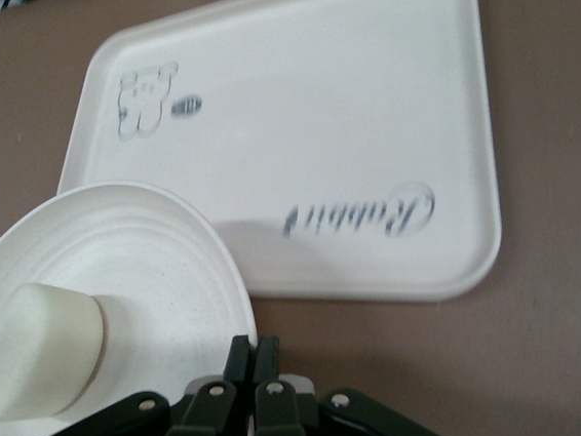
| farther from camera (the bun located at [39, 351] vs the plate located at [145, 274]) | The plate. |
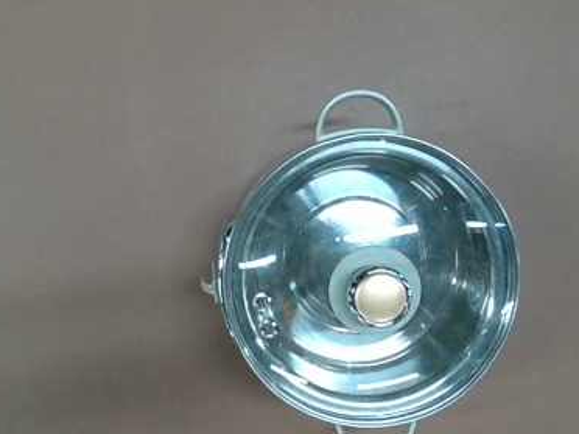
| farther from camera (the point at [231, 422] vs the pot located at [364, 290]) | The point at [231, 422]. |
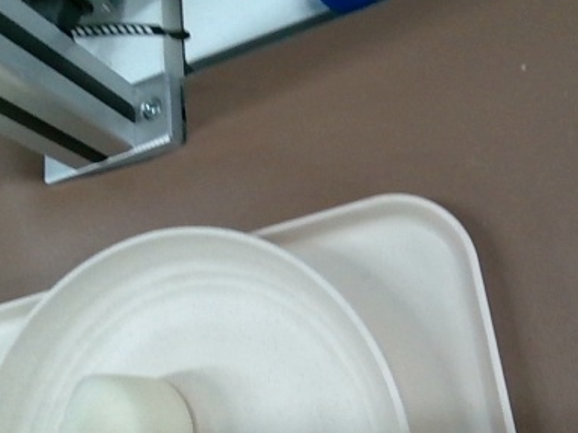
| farther from camera (the point at [139, 118] vs the point at [270, 248]) | The point at [139, 118]. |
